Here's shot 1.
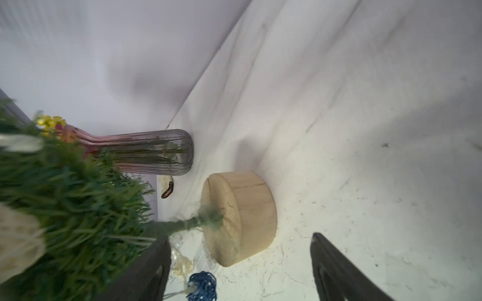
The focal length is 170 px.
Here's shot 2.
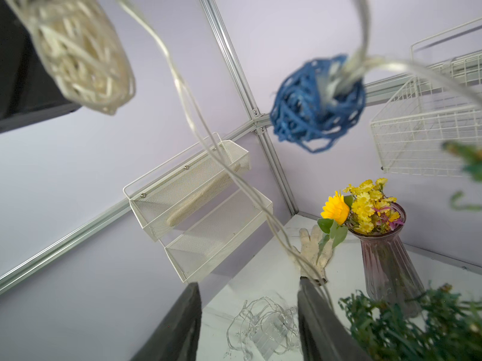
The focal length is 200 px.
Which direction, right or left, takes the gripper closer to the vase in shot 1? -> Left.
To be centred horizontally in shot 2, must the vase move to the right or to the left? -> Left.
